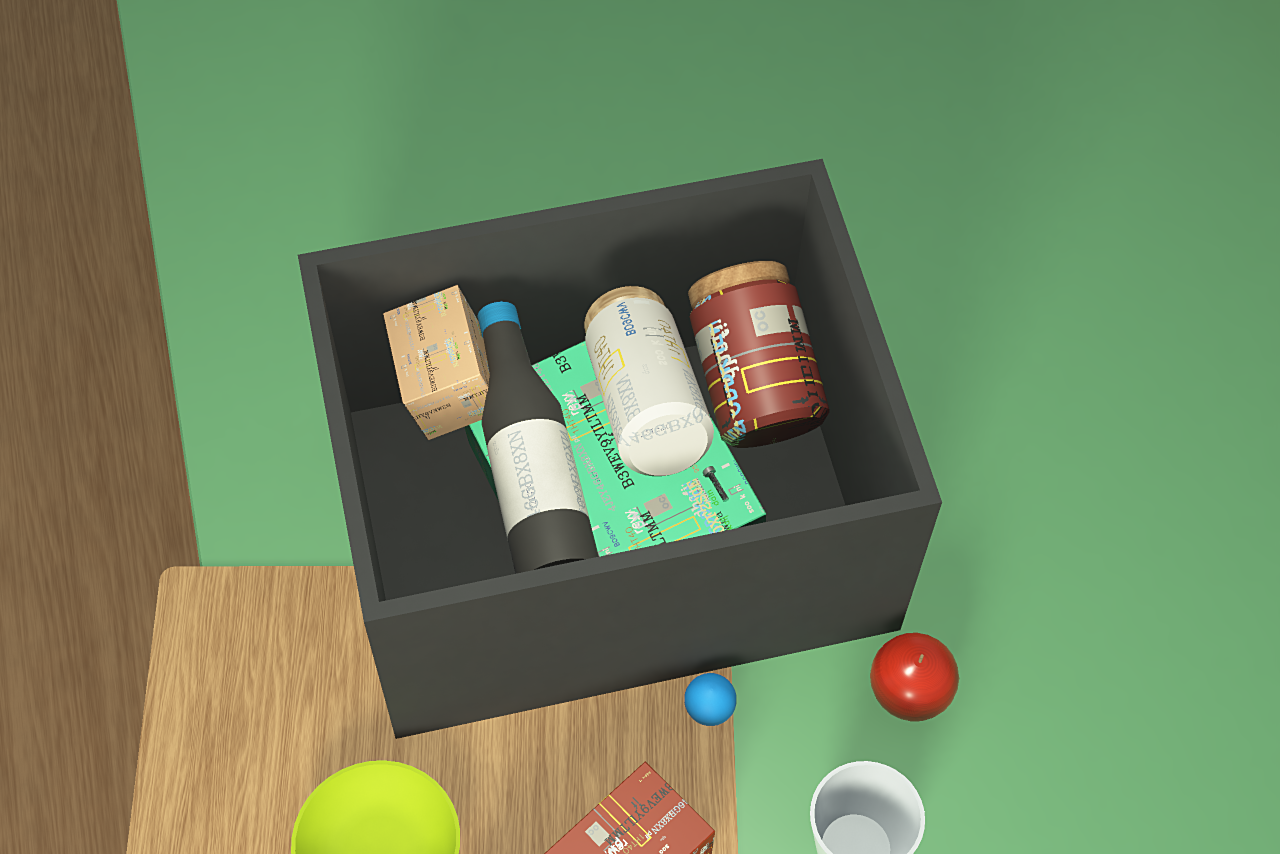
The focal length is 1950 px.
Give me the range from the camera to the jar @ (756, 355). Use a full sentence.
From the lens, the jar @ (756, 355) is about 1.42 m away.
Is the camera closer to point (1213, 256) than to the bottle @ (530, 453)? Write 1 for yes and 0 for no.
0
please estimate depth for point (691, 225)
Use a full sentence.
The depth of point (691, 225) is 1.49 m.
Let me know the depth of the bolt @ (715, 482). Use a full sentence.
The camera sees the bolt @ (715, 482) at a depth of 1.44 m.
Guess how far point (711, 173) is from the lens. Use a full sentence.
The estimated depth of point (711, 173) from the camera is 1.74 m.
